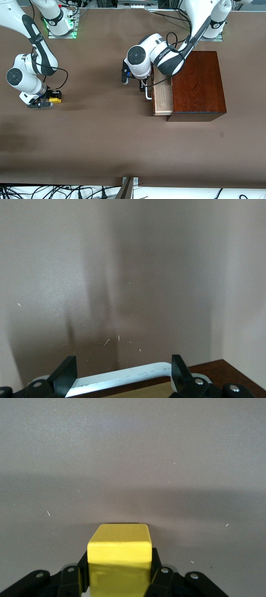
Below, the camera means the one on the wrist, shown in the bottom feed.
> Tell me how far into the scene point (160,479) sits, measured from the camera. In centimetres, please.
It's roughly 16.1 centimetres from the lens.
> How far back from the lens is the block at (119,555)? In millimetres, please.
It's 126 millimetres away.
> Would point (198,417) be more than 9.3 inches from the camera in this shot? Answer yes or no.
No
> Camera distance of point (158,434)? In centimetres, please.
The camera is 15.3 centimetres from point (158,434).
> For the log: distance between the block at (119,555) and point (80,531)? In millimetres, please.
Looks like 71 millimetres.
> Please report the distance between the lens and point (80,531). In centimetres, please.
Point (80,531) sits about 17.7 centimetres away.
